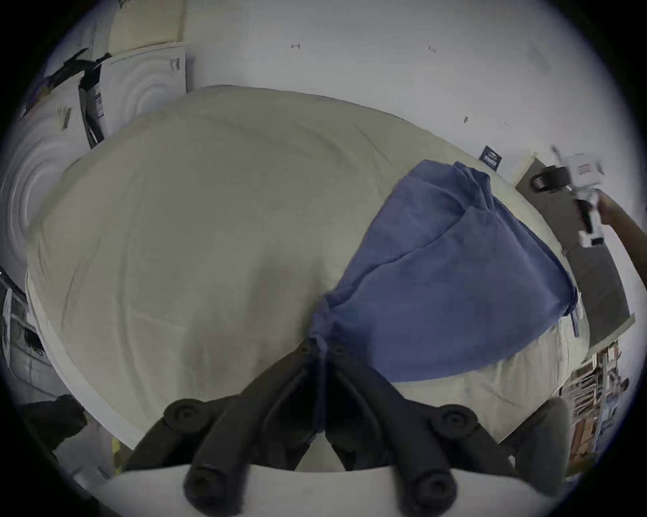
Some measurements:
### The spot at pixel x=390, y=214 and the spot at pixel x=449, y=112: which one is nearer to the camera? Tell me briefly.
the spot at pixel x=390, y=214

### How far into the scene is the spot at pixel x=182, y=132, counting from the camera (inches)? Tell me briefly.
Approximately 9.7 inches.

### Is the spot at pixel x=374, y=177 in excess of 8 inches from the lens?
Yes.

